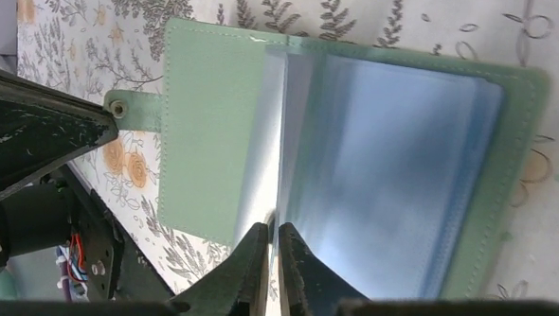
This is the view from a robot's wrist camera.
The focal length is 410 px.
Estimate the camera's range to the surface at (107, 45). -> approximately 320 mm
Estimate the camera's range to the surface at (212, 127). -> approximately 189 mm
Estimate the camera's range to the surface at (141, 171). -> approximately 305 mm
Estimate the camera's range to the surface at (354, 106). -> approximately 161 mm
